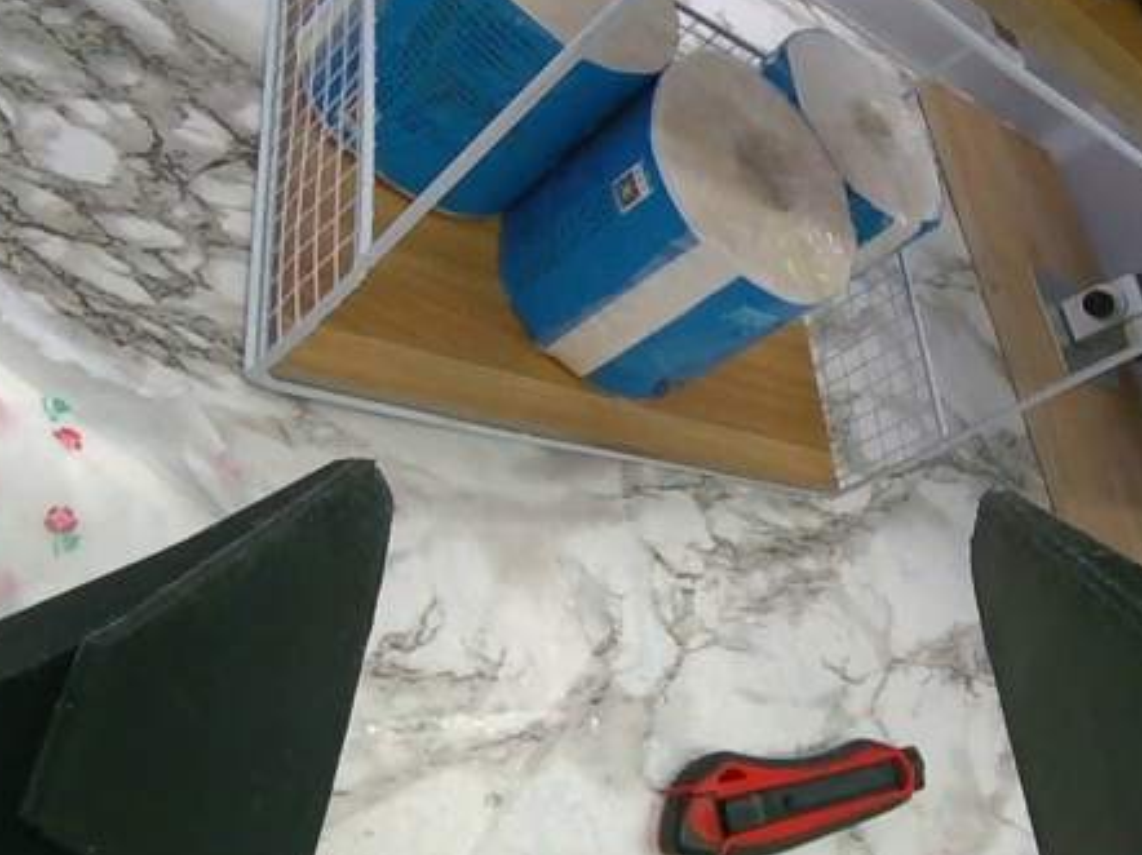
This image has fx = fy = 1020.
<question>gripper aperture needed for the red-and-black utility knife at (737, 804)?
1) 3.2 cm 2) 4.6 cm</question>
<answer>1</answer>
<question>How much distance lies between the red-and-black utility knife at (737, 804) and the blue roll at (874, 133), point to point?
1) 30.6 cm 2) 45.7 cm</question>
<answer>1</answer>
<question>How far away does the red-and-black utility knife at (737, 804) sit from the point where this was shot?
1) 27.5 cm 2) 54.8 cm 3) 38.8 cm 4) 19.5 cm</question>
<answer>3</answer>
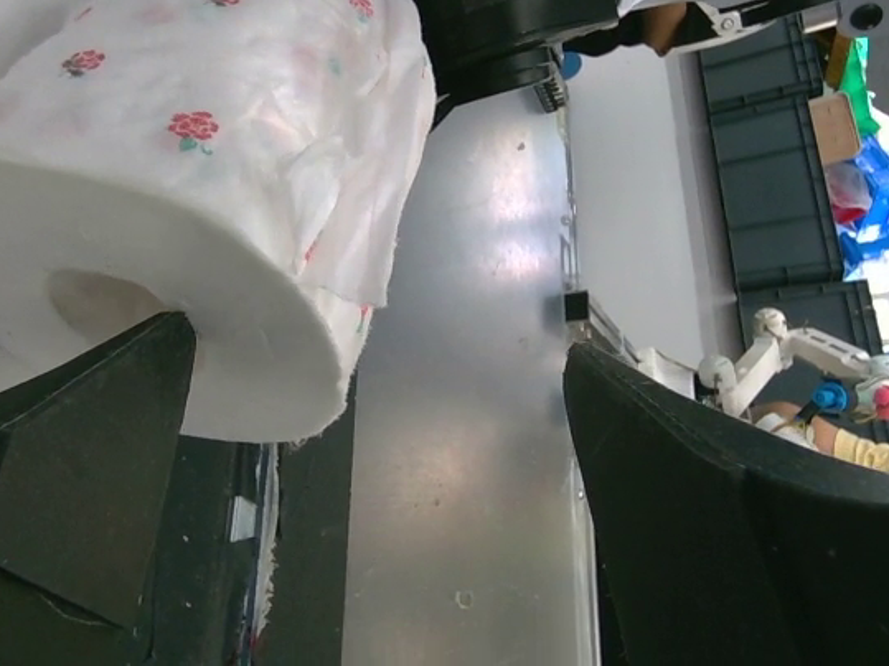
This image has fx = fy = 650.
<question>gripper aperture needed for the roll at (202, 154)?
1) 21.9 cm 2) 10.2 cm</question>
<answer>2</answer>
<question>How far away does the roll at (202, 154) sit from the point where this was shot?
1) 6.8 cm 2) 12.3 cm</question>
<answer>2</answer>
